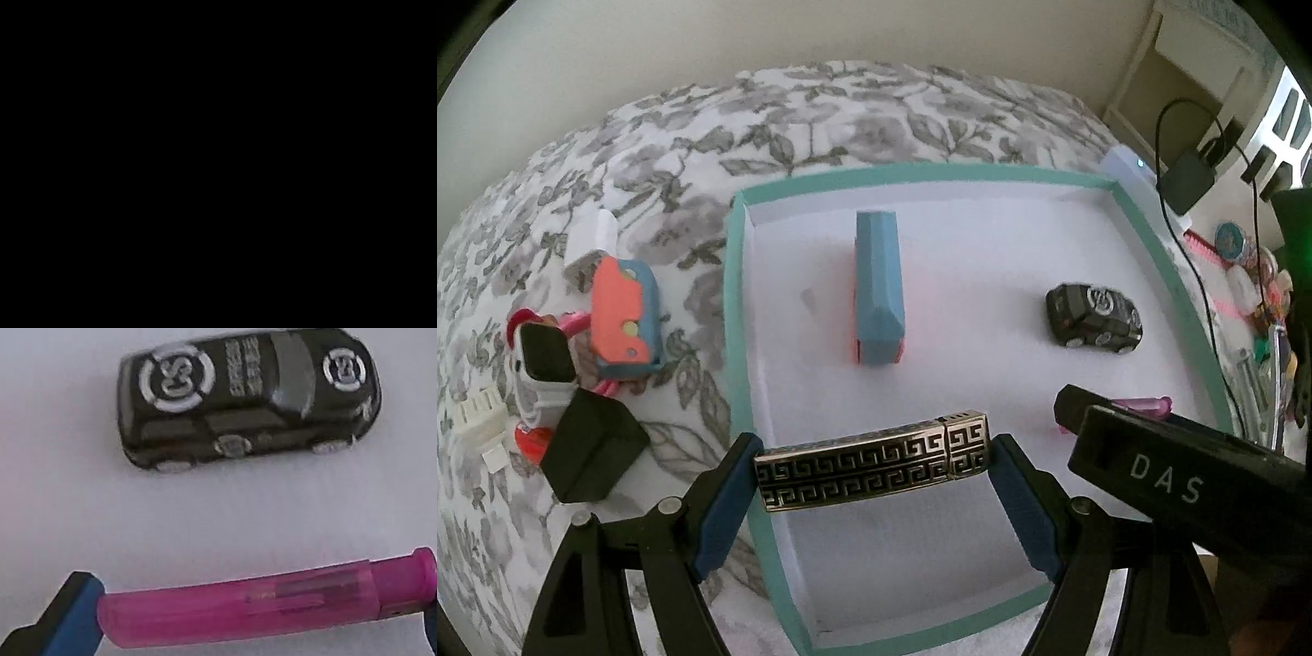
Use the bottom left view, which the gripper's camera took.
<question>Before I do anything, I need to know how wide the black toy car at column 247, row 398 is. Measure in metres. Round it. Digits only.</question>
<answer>0.03</answer>
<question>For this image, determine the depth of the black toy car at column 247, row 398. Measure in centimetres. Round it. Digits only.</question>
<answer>12</answer>
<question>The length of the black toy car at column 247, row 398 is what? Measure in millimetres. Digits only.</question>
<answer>69</answer>
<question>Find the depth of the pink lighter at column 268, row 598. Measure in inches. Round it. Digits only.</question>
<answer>4</answer>
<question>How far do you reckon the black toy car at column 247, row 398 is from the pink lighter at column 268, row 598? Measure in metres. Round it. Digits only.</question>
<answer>0.05</answer>
